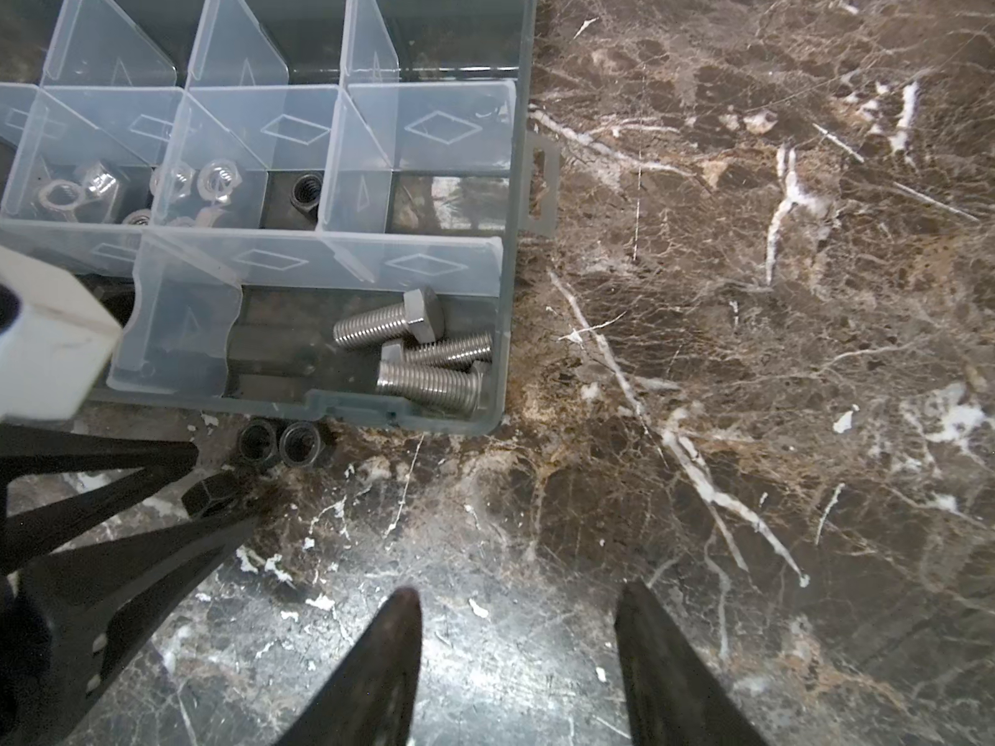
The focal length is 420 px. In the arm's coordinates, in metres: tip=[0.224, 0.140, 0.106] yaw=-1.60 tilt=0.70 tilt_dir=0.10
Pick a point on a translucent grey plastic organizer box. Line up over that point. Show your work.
Translucent grey plastic organizer box: pixel (100, 110)
Where the gripper would land: (540, 538)
Gap right in the picture ≈ -0.199 m
Gap up in the picture ≈ 0.184 m
Picture right, in the arm's axes = (cos(yaw), sin(yaw)) = (cos(-1.60), sin(-1.60)) = (-0.029, -1.000)
Picture up, in the arm's axes = (-sin(yaw), cos(yaw)) = (1.000, -0.029)
Move = gap right * picture right + gap up * picture up = -0.199 * (-0.029, -1.000) + 0.184 * (1.000, -0.029) = (0.190, 0.194) m
Target = tip + move = (0.224, 0.140) + (0.190, 0.194) = (0.414, 0.334) m
Length of the move = sqrt(0.190^2 + 0.194^2) = 0.272 m
Already lined up (within 0.02 m)? 0.272 >= 0.02, so no
